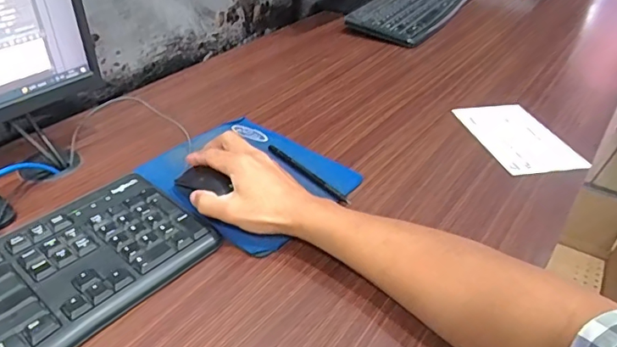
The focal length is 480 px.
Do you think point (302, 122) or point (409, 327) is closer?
point (409, 327)

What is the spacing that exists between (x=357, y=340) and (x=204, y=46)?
63.2 cm

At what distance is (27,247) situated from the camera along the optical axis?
1.413 ft

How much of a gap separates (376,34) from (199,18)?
1.070 ft

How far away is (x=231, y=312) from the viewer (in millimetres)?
403

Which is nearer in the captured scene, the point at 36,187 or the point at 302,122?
the point at 36,187

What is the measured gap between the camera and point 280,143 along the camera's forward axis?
609 millimetres

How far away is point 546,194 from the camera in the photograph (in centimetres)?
56.0

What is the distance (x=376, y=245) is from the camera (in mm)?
407

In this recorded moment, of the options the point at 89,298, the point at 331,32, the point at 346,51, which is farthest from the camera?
the point at 331,32

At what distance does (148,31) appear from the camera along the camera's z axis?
29.69 inches

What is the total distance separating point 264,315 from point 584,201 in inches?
47.80

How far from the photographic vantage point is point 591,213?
1.338 m

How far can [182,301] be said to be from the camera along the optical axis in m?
0.406

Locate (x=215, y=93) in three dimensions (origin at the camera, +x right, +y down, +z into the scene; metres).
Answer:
(-0.146, -0.125, 0.758)

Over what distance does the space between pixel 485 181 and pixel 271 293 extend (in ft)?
0.940

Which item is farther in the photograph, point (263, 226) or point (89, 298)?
point (263, 226)

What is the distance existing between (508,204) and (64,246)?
0.445 metres

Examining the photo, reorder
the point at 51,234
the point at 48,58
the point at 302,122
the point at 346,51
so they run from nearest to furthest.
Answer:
the point at 51,234 < the point at 48,58 < the point at 302,122 < the point at 346,51

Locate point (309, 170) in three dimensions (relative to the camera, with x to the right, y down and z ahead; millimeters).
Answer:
(1, -4, 561)

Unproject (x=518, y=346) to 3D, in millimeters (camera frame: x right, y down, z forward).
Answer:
(149, 123, 341)

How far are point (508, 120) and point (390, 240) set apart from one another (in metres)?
0.361

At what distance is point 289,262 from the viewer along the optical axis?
1.476 feet
